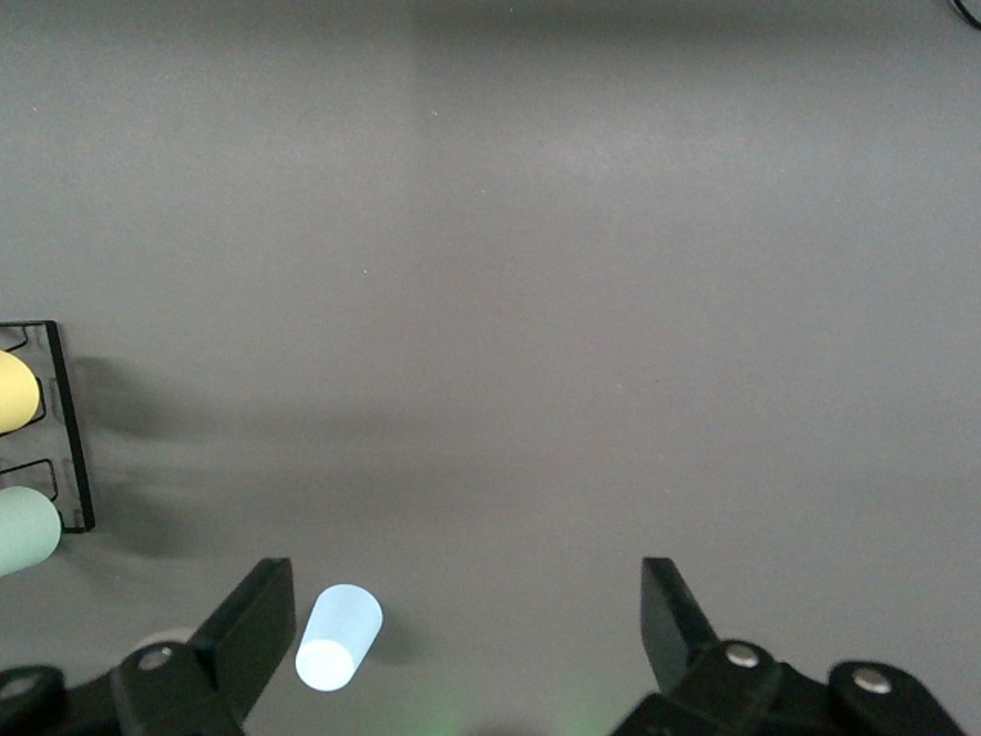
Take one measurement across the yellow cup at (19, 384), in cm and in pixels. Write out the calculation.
Physical size: about 6.3 cm
Edges: (19, 361), (19, 428)
Apparent size = 428 - 361 = 67 px
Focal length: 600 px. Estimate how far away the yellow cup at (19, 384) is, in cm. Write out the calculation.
Depth = focal length * physical size / apparent size = 600 * 6.3 / 67 = 56.4 cm
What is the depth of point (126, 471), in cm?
62.6
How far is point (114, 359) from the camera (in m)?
0.599
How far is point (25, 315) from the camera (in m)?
0.592
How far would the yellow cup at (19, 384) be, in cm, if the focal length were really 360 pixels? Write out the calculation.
Depth = focal length * physical size / apparent size = 360 * 6.3 / 67 = 33.9 cm
